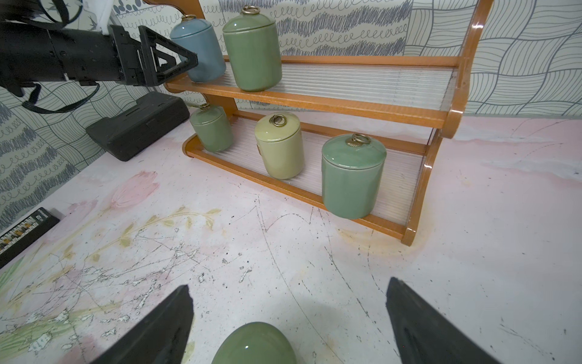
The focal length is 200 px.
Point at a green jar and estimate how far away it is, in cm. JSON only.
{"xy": [249, 32], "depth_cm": 25.5}
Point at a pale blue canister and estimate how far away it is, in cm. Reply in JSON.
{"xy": [192, 34], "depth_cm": 33.5}
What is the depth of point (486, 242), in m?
0.261
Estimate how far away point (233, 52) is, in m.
0.275
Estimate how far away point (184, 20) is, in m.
0.344
